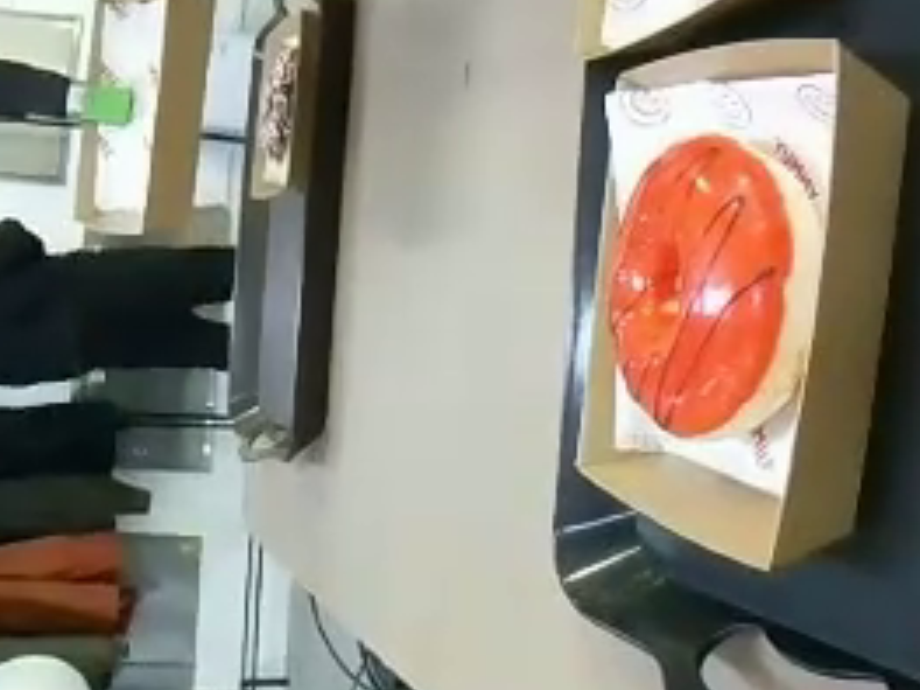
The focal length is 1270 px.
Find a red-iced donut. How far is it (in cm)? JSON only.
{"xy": [718, 246], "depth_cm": 36.8}
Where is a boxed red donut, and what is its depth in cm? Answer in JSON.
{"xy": [757, 148], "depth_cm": 35.6}
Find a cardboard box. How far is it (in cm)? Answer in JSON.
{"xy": [739, 523], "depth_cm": 36.3}
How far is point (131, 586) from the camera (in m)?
4.57
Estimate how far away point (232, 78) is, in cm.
454.3
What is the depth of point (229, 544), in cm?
467.3
